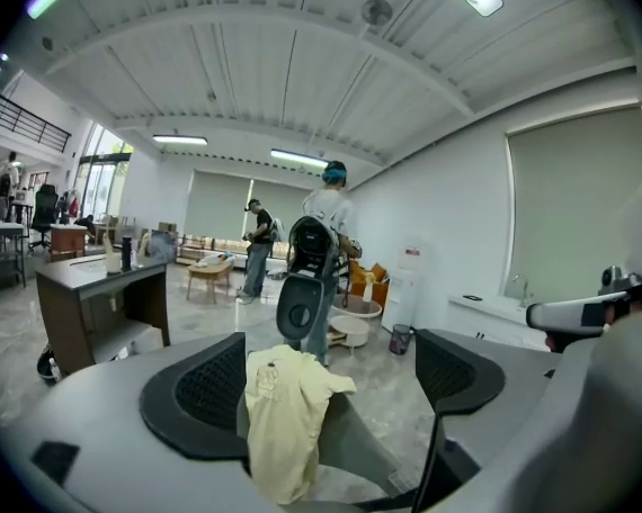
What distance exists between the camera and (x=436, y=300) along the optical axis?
68.60 inches

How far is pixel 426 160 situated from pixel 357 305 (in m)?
2.27

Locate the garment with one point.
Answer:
[279, 421]

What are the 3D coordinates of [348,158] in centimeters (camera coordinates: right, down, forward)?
(54.3, -200.7, 313.1)

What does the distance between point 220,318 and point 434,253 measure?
268.1 cm

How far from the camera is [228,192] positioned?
3751 mm

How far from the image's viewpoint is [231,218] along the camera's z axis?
387.1 centimetres

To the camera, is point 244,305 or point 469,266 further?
point 244,305

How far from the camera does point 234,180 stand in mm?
3768

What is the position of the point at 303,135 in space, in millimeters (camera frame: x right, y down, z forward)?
(-311, -1994, 2449)

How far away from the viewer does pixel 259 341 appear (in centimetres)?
154.1

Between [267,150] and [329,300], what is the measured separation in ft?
11.29

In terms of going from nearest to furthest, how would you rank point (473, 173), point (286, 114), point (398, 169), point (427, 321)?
point (473, 173) < point (427, 321) < point (286, 114) < point (398, 169)

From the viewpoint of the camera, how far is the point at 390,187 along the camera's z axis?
2.85 meters

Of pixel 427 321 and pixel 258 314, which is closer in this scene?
pixel 427 321

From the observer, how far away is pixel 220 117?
2097 millimetres

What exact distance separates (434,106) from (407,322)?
2.73 m

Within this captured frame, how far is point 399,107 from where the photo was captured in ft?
5.11
